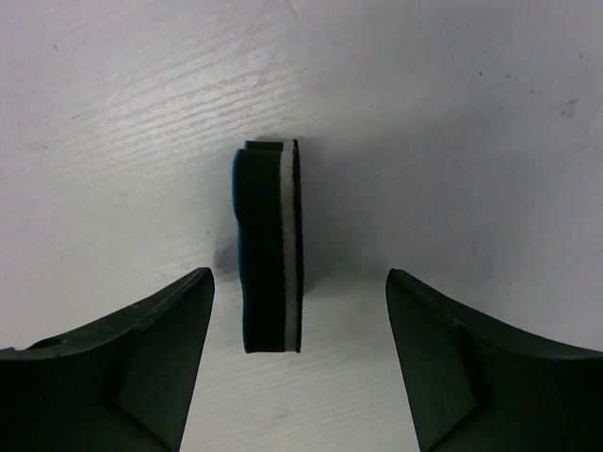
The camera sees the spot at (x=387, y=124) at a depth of 13.3 centimetres.
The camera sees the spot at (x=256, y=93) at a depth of 13.2 centimetres.
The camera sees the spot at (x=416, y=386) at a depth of 11.1 centimetres.
